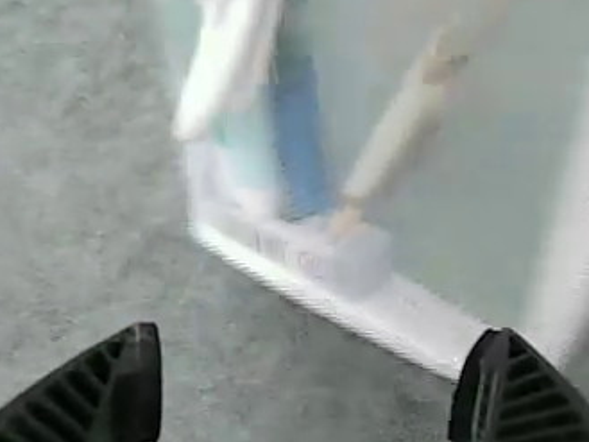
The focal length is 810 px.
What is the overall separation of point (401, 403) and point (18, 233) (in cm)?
14.0

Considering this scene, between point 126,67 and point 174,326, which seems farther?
point 126,67

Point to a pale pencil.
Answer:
[412,122]

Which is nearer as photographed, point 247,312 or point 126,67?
point 247,312

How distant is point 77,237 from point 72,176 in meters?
0.026

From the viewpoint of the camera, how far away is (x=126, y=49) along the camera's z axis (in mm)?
318

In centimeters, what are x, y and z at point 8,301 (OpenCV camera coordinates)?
(-9.5, 2.7, 26.3)

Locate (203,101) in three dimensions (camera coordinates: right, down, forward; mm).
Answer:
(-19, -25, 170)

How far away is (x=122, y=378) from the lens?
0.380 ft

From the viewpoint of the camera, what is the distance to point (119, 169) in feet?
0.945

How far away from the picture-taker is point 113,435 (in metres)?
0.112

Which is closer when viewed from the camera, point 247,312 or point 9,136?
point 247,312

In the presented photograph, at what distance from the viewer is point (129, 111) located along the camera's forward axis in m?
0.301

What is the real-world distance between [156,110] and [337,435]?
137 millimetres

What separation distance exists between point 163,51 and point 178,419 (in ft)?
0.481

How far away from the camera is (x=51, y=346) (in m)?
0.255

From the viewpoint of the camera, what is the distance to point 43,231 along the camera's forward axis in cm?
27.6

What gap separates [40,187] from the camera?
0.938 ft

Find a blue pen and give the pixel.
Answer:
[292,140]
